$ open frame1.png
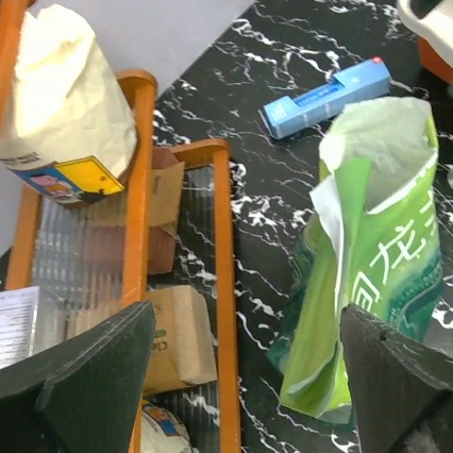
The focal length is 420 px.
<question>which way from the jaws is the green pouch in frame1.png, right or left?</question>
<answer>Right</answer>
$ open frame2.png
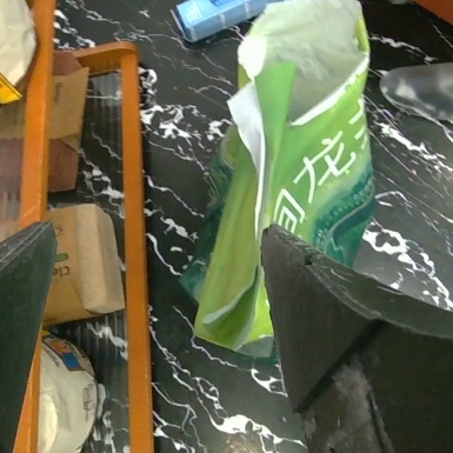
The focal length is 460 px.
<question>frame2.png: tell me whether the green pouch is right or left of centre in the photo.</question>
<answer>Right</answer>
